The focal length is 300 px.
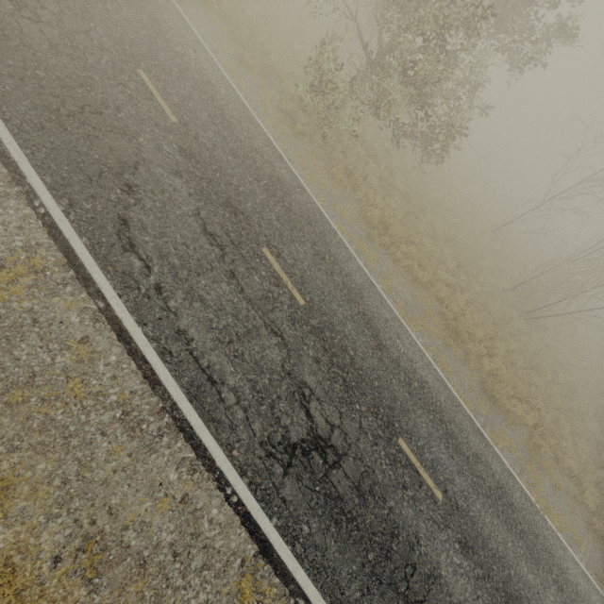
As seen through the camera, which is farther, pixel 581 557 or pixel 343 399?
pixel 581 557

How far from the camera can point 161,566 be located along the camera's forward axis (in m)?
4.17

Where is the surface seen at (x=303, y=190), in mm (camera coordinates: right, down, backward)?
(48, -3804, -10273)

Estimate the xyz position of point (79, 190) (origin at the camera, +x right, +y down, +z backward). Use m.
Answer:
(-4.19, -2.11, -5.69)

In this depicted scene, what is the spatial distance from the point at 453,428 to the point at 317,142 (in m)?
11.5

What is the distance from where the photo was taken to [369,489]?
6.36m

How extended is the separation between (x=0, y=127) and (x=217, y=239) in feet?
13.6

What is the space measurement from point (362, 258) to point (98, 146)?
317 inches

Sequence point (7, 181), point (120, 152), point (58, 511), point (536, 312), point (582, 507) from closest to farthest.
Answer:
point (58, 511)
point (7, 181)
point (120, 152)
point (582, 507)
point (536, 312)

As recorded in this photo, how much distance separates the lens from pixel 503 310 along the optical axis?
53.7ft

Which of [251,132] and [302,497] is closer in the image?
[302,497]

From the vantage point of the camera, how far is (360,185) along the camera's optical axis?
43.5ft

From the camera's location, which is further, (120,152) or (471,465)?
(471,465)

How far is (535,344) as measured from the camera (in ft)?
57.2

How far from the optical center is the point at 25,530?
11.9ft

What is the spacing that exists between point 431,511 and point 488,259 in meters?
17.1

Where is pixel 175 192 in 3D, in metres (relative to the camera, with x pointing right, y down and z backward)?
(-2.89, -2.48, -6.88)

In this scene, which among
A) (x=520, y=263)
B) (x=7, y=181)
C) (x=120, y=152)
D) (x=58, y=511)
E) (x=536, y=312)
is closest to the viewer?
(x=58, y=511)

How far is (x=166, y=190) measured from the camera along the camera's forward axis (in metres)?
6.78

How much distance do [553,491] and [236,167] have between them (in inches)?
628

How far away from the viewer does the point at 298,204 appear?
31.7 feet

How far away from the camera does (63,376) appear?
14.6 feet
